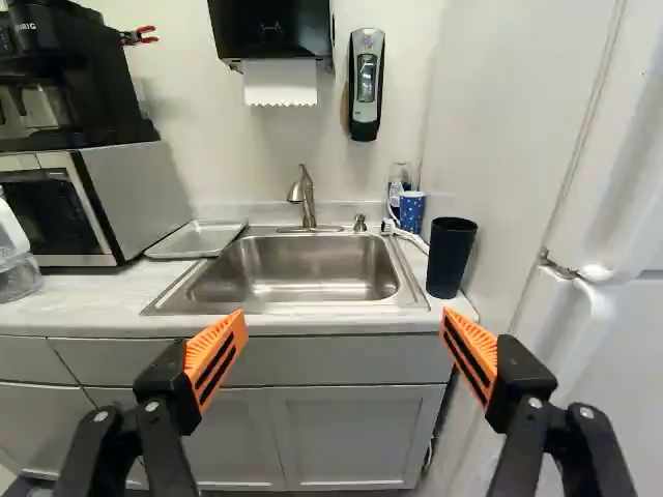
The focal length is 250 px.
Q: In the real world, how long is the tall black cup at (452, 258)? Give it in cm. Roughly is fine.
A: 18 cm.
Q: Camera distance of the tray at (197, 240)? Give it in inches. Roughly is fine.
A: 33 in.
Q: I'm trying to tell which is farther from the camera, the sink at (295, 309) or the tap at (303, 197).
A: The tap.
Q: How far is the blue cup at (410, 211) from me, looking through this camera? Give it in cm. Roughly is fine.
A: 83 cm.
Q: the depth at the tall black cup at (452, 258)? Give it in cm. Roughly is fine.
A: 51 cm.
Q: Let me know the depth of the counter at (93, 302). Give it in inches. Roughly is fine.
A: 22 in.
